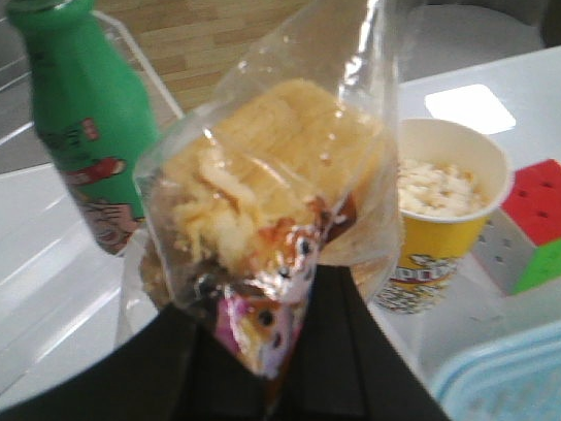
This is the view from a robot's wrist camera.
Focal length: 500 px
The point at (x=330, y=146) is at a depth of 11.4 cm.
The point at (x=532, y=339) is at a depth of 31.6 cm.
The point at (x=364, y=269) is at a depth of 14.0 cm.
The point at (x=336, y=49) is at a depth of 13.0 cm.
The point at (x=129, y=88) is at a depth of 27.4 cm.
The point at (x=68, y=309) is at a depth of 55.7 cm.
